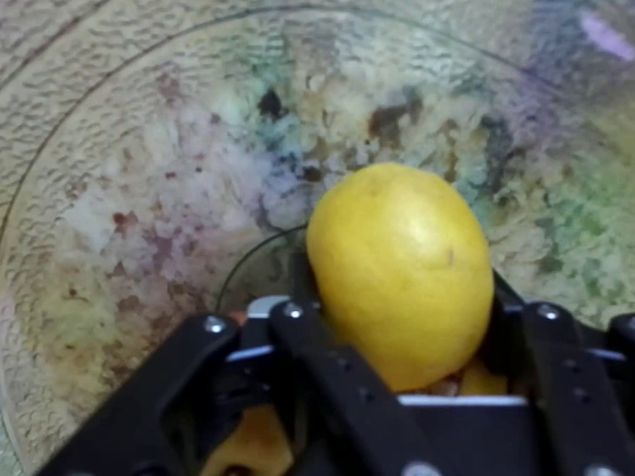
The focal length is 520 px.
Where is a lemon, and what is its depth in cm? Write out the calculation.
Location: (396, 240)
Opposite edges: (374, 165), (435, 381)
Apparent size = √((435 − 374)² + (381 − 165)²) = 224 px
Real size ≈ 6.3 cm
Distance from the camera = focal length × real size ÷ apparent size = 520 × 6.3 ÷ 224 = 14.6 cm
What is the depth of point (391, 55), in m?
0.173
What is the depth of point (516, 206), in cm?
19.1
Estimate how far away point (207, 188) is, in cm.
19.0
